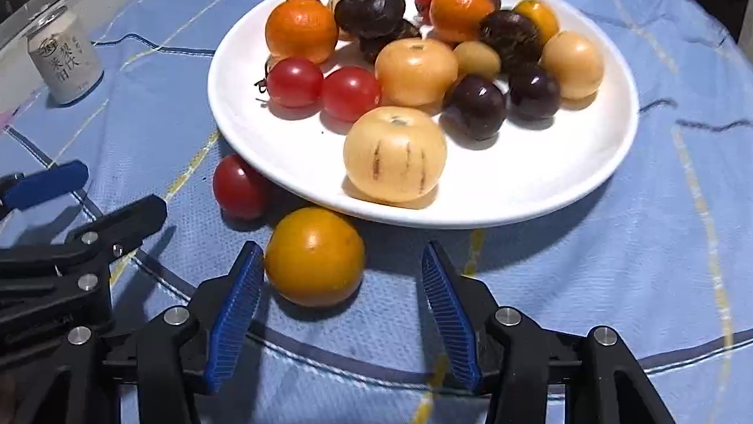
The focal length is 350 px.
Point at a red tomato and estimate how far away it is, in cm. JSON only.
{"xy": [239, 186], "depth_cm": 14.8}
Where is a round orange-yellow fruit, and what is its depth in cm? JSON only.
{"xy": [314, 264], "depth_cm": 11.2}
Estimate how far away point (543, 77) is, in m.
0.159
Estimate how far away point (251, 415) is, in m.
0.102
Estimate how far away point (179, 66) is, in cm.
27.5
